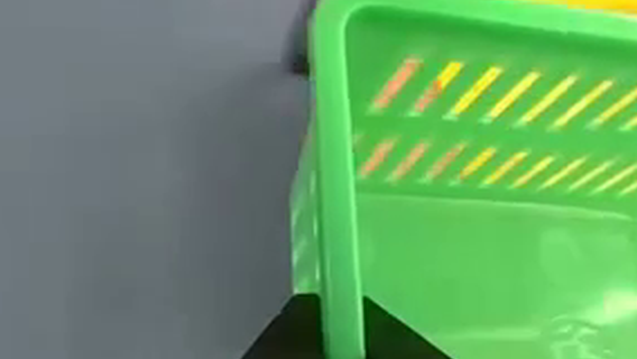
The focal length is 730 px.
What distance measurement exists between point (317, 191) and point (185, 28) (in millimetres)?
247

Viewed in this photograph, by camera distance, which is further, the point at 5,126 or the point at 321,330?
the point at 5,126

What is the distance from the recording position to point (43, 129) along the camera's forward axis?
0.285 m

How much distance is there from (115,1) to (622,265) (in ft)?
0.778

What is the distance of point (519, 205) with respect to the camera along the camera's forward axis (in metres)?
0.187

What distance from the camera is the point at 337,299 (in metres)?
0.092

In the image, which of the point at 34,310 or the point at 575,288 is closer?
the point at 575,288

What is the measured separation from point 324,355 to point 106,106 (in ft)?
0.766

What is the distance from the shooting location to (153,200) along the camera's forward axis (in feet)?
0.934

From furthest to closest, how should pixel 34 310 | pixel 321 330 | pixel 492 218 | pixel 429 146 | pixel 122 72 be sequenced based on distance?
pixel 122 72, pixel 34 310, pixel 492 218, pixel 429 146, pixel 321 330

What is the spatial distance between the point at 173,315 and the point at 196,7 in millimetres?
146

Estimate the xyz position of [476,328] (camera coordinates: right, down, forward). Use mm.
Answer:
(37, 35, 172)

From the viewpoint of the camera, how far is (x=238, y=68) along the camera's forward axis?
0.327 metres

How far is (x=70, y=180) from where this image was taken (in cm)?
27.8

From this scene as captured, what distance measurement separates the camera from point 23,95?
0.289 metres

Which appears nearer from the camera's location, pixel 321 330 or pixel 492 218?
pixel 321 330

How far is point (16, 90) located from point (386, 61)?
0.211m

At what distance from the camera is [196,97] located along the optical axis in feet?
1.027

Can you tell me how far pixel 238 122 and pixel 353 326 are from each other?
23.0cm

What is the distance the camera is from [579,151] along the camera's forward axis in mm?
165

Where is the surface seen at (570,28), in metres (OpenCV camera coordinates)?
(0.041, -0.025, 0.123)

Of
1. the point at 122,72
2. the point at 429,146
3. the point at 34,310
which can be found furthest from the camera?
the point at 122,72

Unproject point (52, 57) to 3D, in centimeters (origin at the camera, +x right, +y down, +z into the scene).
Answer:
(-11.1, -5.1, 30.1)
